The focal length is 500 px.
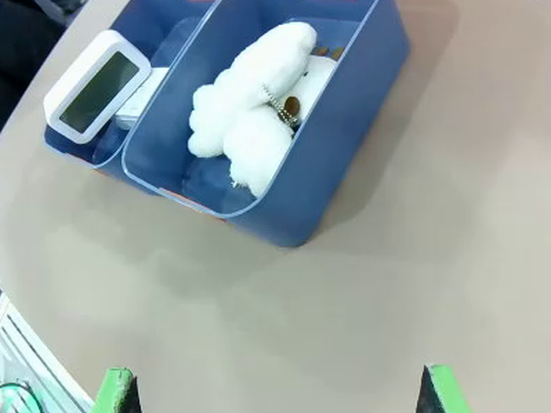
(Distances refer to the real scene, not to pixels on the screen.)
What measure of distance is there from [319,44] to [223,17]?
111 mm

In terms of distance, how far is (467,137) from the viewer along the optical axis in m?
0.417

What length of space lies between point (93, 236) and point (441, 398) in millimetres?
578

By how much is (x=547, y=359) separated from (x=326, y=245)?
8.36 inches

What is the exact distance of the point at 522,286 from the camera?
1.122 ft

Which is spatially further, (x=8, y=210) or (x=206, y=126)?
(x=8, y=210)

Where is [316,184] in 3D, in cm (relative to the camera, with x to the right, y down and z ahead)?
(3.5, -1.9, 42.3)

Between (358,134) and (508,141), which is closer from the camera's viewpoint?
(508,141)

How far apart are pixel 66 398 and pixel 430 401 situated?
772 millimetres

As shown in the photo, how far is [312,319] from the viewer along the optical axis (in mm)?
418

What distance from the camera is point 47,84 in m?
0.902

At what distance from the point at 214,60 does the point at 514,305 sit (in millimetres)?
393

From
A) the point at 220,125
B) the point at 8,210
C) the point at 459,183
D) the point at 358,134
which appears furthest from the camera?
the point at 8,210

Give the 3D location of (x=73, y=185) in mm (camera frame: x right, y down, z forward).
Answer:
(-292, -34, 691)

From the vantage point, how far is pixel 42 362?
31.50 inches

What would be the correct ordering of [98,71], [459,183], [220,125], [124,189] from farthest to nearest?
[124,189], [98,71], [220,125], [459,183]

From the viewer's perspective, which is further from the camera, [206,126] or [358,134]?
[206,126]

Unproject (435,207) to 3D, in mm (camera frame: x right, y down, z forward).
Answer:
(133, 0, 404)

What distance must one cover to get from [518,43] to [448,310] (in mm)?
265

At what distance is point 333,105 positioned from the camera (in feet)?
1.327

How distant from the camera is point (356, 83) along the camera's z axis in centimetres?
42.1

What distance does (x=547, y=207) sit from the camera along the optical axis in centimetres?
35.5

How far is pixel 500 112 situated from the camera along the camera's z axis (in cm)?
41.0
